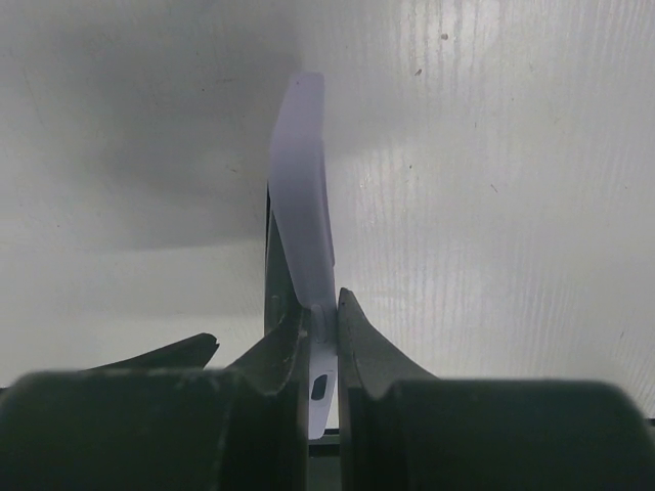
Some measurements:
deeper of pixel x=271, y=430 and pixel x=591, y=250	pixel x=591, y=250
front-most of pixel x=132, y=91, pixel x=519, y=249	pixel x=132, y=91
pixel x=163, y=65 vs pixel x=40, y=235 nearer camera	pixel x=163, y=65
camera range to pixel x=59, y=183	213 millimetres
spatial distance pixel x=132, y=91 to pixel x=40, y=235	114 millimetres
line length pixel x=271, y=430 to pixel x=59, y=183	221 millimetres
